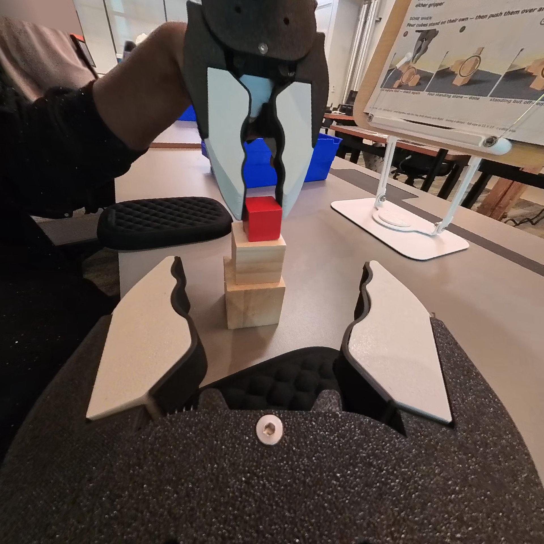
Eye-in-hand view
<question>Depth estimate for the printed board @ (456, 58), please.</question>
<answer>31 cm</answer>
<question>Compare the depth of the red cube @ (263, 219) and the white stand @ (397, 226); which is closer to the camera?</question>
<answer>the red cube</answer>
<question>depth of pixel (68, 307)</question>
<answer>23 cm</answer>
